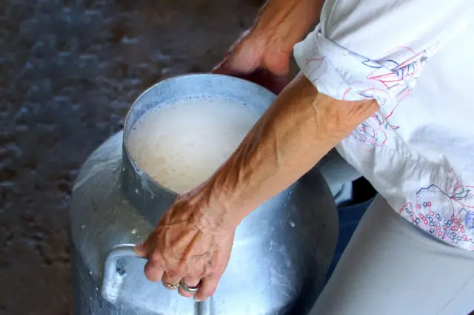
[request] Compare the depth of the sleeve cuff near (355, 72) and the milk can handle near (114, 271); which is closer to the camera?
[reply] the sleeve cuff
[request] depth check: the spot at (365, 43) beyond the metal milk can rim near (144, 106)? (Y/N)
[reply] N
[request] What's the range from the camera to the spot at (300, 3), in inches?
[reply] about 49.3 in
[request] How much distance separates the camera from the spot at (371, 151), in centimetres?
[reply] about 110.2 cm
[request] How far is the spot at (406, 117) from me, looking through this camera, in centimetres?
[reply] about 101.7 cm
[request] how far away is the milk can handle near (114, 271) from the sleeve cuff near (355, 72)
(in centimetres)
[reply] about 43.5 cm
